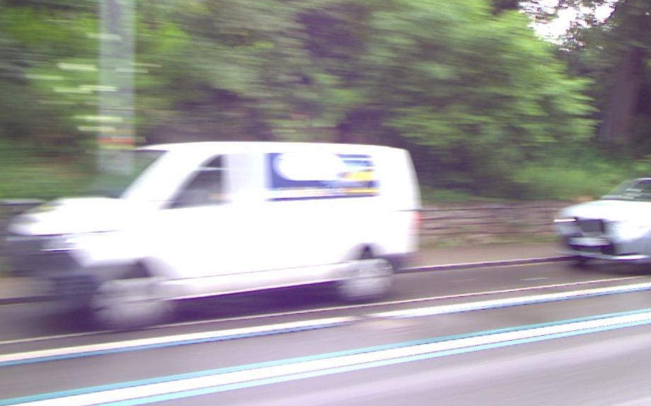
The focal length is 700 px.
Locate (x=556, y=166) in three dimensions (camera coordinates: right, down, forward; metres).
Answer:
(6.19, -0.96, 18.81)

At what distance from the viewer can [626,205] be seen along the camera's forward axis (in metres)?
11.8

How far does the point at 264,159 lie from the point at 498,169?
10.0 m

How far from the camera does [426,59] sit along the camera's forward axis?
13698mm

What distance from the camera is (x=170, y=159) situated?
752 centimetres

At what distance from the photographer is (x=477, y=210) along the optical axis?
15.5 meters

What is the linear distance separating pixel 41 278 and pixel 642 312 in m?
6.46

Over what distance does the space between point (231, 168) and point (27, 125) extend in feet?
23.9

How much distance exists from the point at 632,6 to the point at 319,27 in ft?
33.4

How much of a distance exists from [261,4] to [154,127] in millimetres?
3408

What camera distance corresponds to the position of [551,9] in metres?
19.0

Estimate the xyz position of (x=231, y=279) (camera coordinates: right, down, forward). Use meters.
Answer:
(-1.05, 0.82, 7.85)

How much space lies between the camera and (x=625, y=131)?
24.1 m

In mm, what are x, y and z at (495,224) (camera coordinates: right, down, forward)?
(3791, 466, 15747)

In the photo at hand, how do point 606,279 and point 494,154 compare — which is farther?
point 494,154

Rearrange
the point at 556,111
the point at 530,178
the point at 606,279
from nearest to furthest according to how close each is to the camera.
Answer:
1. the point at 606,279
2. the point at 556,111
3. the point at 530,178

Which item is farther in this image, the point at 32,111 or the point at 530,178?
the point at 530,178

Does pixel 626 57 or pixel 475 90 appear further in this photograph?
pixel 626 57

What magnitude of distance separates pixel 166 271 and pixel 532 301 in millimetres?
4411

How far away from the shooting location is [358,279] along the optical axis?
885 centimetres

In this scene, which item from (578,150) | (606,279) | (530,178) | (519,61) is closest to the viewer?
(606,279)

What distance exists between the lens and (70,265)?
6847mm

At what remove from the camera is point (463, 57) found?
14.1m
